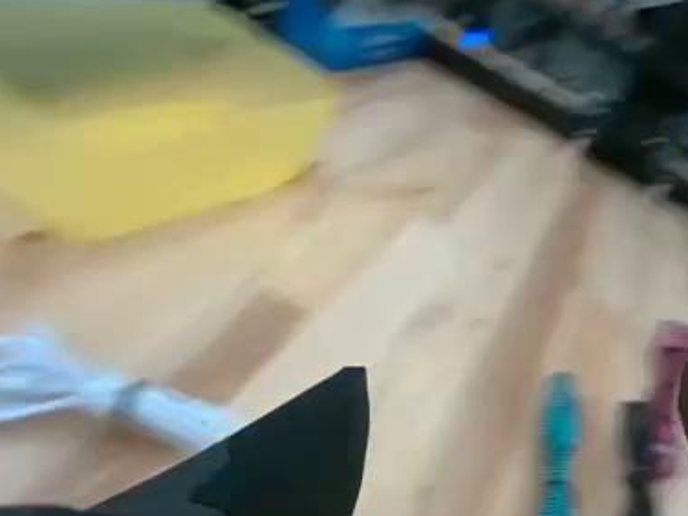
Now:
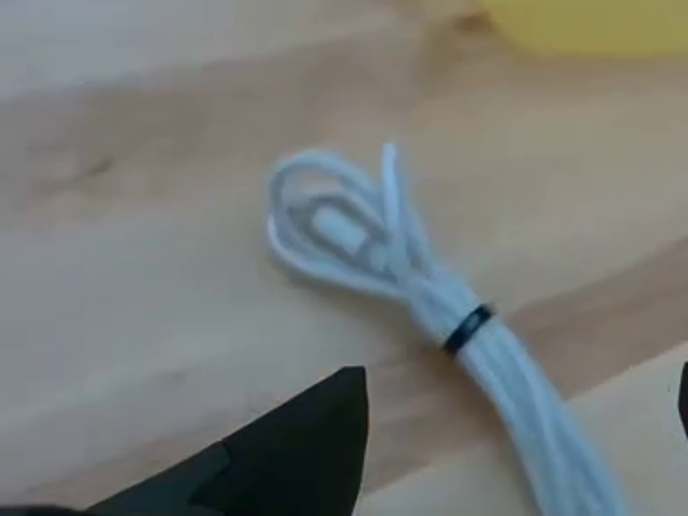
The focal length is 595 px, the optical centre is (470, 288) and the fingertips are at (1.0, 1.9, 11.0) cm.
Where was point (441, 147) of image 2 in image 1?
[57, 313]
